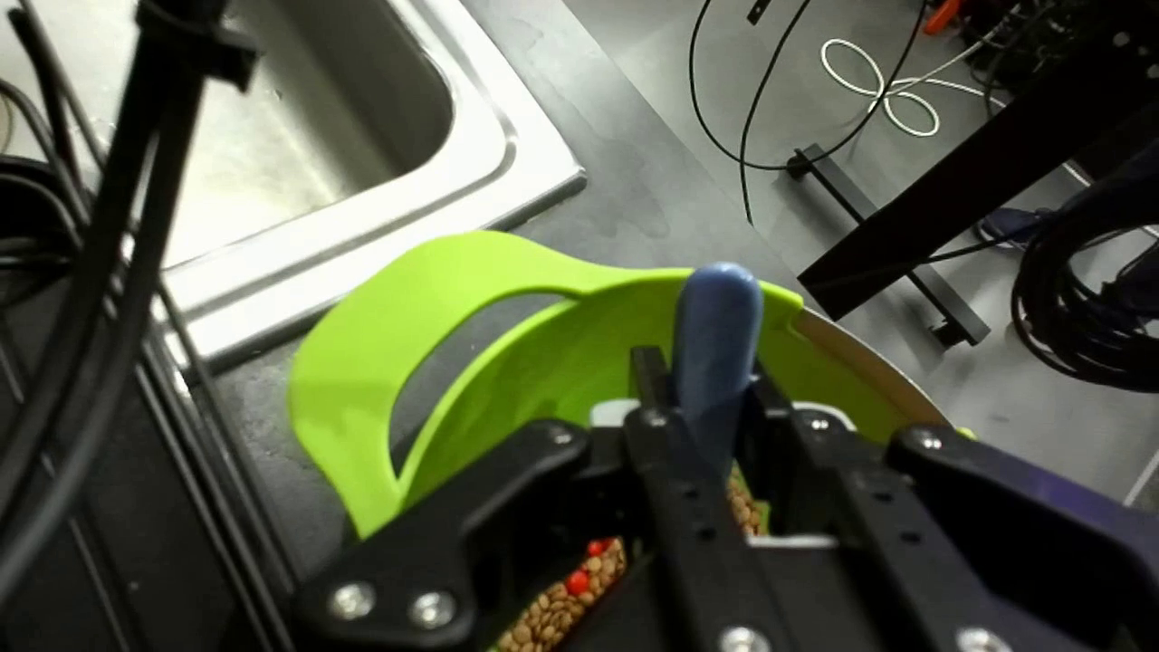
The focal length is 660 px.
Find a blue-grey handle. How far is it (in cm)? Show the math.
Pixel: (722, 300)
Endpoints: (672, 363), (748, 376)
Apparent size = √((748 - 672)² + (376 - 363)²) = 77 px
Actual size ≈ 1.7 cm
Distance from the camera = focal length × actual size / apparent size = 660 × 1.7 / 77 = 14.6 cm
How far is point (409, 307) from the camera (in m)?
0.185
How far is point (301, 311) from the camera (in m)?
0.252
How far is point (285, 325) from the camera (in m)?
0.249
